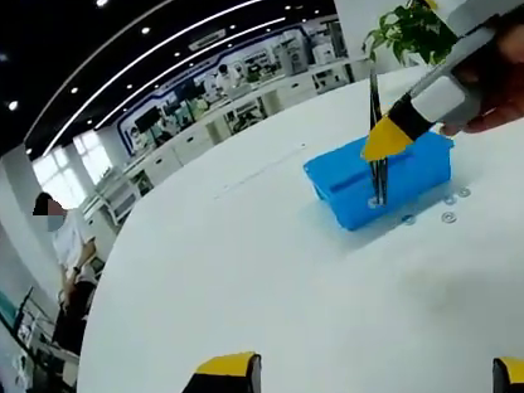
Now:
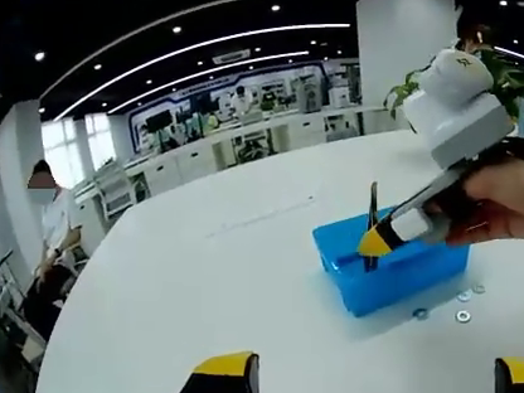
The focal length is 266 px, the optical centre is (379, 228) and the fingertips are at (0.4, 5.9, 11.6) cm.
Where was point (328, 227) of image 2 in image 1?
[318, 159]
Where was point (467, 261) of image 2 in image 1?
[451, 170]
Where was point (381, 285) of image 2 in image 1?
[371, 199]
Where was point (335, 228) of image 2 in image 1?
[326, 159]
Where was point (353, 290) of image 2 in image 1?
[346, 208]
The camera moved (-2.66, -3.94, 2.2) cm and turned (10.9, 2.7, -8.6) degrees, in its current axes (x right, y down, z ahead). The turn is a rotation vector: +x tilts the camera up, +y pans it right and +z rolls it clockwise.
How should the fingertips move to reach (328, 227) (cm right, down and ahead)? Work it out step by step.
Same point in image 1: (318, 159)
Lens distortion: too large to triangulate
Depth by eye: about 32.9 cm
Right of the camera = (x - centre x) * depth / focal length = (328 - 379) * 32.9 / 266 = -6.3 cm
Down from the camera = (y - centre y) * depth / focal length = (227 - 228) * 32.9 / 266 = -0.1 cm
Offset = (right, down, depth) - fingertips = (-6.3, -0.1, 32.9) - (0.4, 5.9, 11.6) = (-6.7, -6.0, 21.3) cm
Between the fingers? no
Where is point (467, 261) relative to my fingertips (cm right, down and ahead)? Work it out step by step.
Same point in image 1: (451, 170)
Lens distortion: too large to triangulate
Depth by eye: about 31.4 cm
Right of the camera: about 10.9 cm
Down from the camera: about 4.1 cm
Offset = (right, down, depth) - fingertips = (10.9, 4.1, 31.4) - (0.4, 5.9, 11.6) = (10.5, -1.8, 19.8) cm
Between the fingers? no
